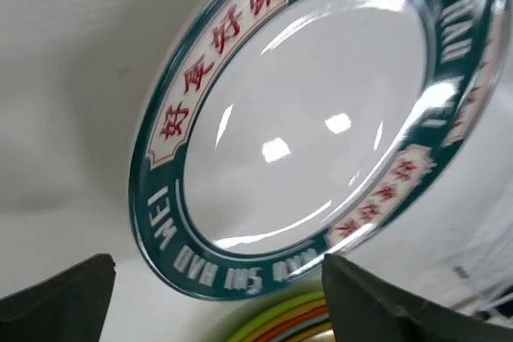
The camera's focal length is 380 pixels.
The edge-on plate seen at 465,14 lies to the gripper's right.
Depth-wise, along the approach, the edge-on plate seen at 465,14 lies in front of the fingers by four inches.
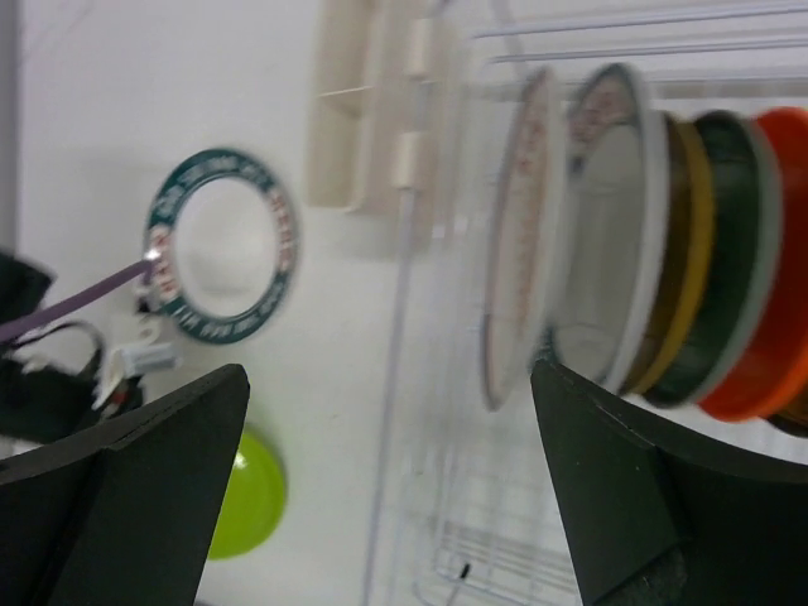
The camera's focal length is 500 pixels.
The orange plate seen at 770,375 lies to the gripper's right.
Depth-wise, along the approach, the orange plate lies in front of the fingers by one inch.
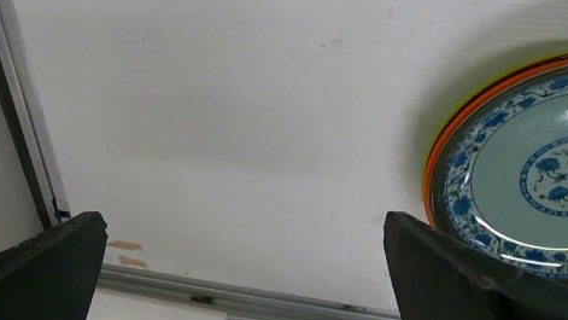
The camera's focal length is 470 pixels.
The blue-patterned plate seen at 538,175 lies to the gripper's right.
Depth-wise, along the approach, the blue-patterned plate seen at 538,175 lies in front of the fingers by three inches.
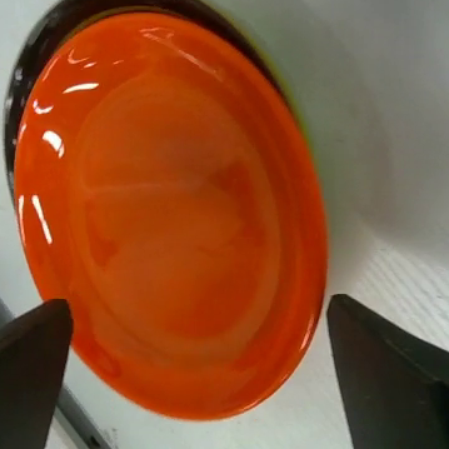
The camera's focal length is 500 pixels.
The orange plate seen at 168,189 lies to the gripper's left.
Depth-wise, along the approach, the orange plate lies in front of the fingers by two inches.
